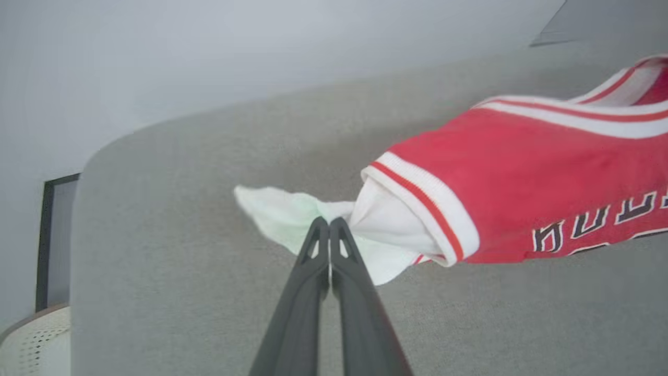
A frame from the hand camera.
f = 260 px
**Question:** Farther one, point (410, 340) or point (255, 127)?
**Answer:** point (255, 127)

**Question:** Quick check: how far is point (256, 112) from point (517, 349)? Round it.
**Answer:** 39 centimeters

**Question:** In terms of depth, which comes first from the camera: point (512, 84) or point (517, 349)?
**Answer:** point (517, 349)

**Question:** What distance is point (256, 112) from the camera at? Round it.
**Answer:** 32 centimeters

